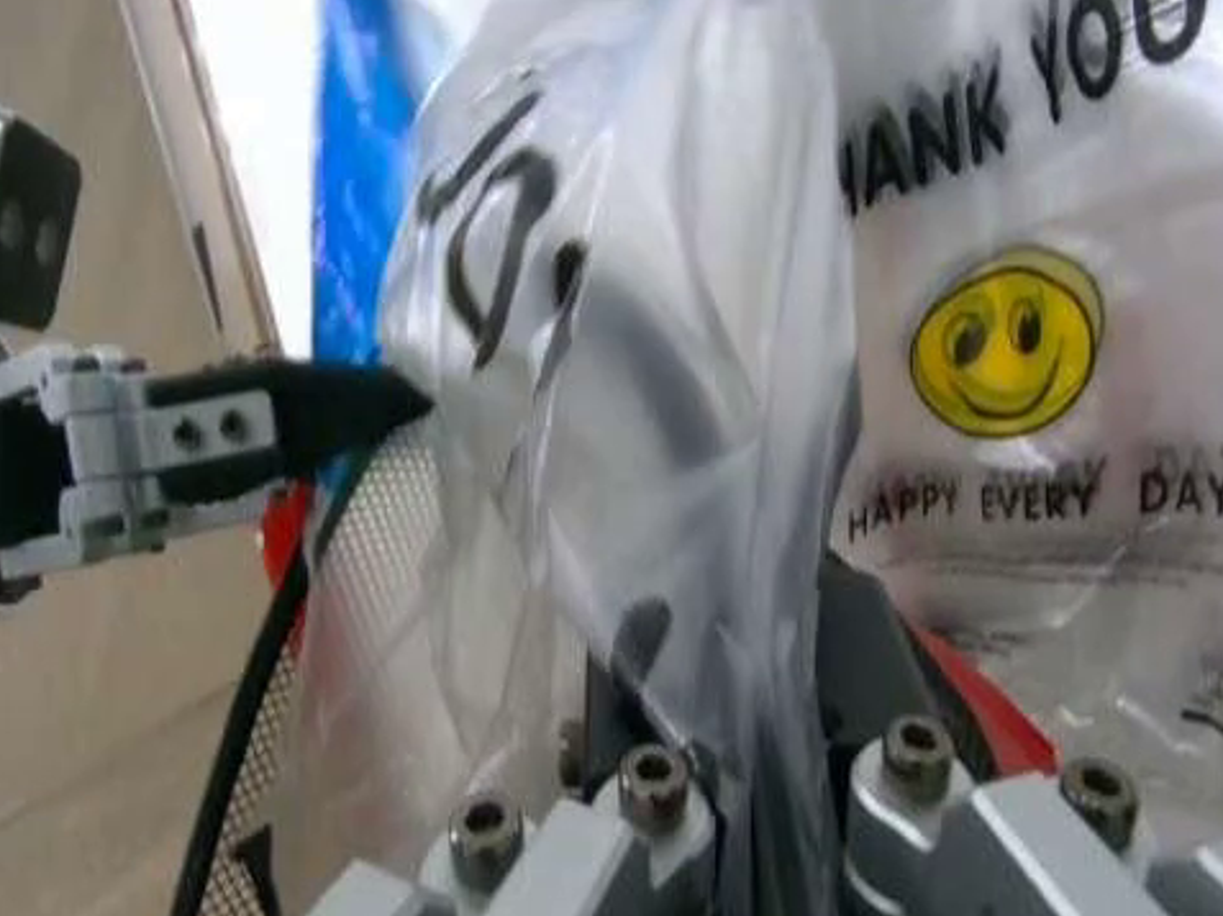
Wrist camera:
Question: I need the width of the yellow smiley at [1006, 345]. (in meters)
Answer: 0.094 m

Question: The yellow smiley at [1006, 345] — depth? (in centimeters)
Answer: 39.8 cm

